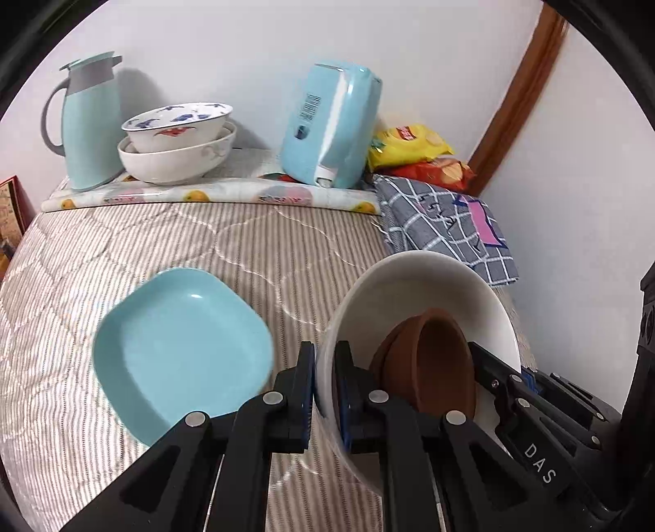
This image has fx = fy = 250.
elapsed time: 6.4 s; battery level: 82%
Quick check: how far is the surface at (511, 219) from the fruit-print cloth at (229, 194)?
24.2 inches
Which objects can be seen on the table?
Jug, bowls, plate, blue appliance, snack packets, cloths
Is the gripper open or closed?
The gripper is open.
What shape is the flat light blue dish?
Square with rounded corners
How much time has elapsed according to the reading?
The elapsed time is 6.4 s.
